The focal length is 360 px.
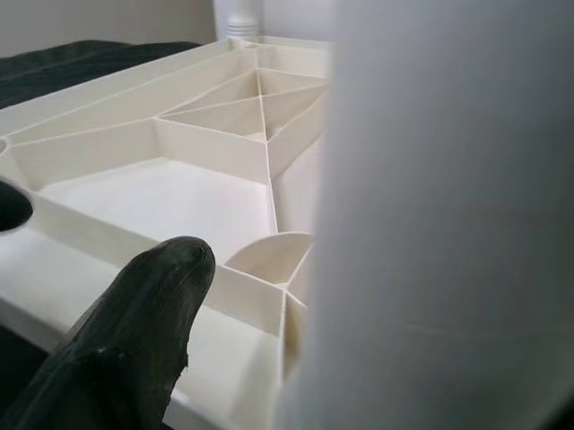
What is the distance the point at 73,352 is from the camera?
6.2 cm

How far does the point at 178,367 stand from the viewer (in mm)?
100

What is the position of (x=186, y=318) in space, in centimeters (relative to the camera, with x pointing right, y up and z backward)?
(-2.4, -2.6, -8.7)

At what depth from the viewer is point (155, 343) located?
0.244 feet

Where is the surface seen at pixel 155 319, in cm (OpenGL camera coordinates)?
(-2.4, -2.0, -6.7)

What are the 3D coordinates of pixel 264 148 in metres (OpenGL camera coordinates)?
(-0.014, 0.040, -0.226)

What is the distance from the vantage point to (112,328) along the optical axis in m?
0.059

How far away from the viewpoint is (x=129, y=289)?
0.067 meters

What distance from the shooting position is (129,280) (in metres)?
0.070

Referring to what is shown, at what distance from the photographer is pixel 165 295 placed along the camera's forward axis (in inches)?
2.78

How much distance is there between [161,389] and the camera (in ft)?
0.293

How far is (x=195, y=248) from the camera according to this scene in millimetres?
86
